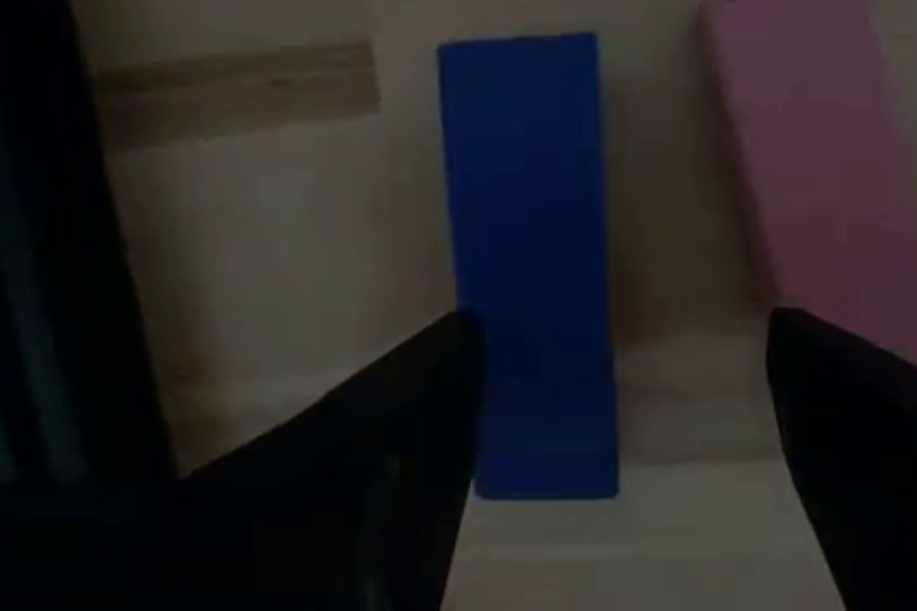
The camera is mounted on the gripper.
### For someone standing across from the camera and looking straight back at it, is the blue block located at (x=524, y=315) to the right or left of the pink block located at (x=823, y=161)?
right

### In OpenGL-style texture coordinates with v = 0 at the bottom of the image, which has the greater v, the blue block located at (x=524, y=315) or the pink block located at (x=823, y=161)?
the pink block

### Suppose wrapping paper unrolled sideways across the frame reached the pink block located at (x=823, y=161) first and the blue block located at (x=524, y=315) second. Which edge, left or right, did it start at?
right

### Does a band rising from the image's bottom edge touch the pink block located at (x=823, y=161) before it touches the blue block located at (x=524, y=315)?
no

